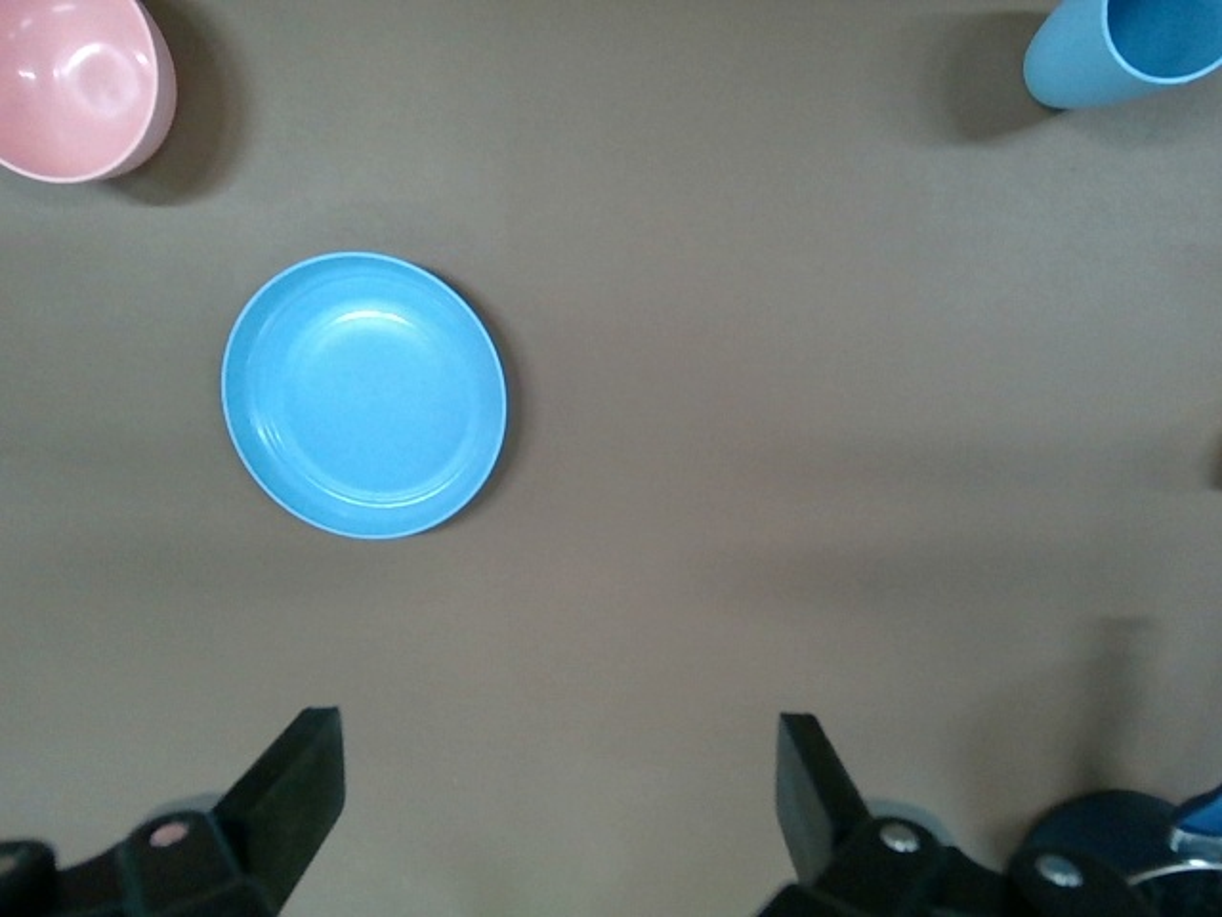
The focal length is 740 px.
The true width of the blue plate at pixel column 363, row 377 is 19.6 cm.
